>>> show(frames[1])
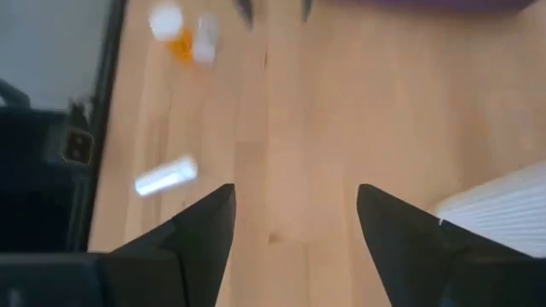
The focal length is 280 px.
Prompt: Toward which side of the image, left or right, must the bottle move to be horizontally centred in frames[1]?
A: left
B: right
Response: B

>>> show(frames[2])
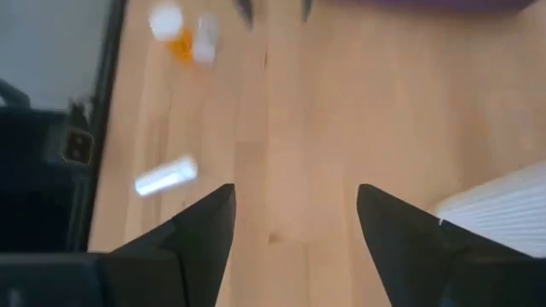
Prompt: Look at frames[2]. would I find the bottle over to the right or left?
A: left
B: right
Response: A

